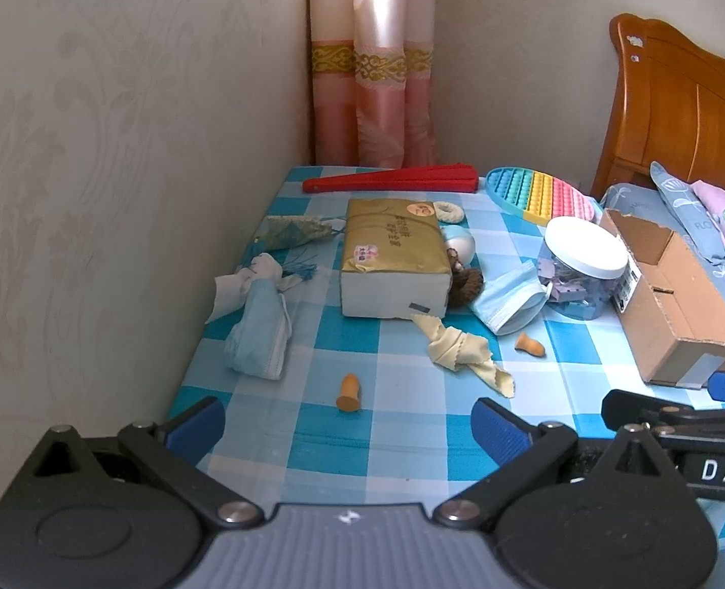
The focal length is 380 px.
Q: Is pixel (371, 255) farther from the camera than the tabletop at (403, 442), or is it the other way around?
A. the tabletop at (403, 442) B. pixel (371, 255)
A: B
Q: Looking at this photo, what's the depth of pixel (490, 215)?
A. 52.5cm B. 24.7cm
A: A
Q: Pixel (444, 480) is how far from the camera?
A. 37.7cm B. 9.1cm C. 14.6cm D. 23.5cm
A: D
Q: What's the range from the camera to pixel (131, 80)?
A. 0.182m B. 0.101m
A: A
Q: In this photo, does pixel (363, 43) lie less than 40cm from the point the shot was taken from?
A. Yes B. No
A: B
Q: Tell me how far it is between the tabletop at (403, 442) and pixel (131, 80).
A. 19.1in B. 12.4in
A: B
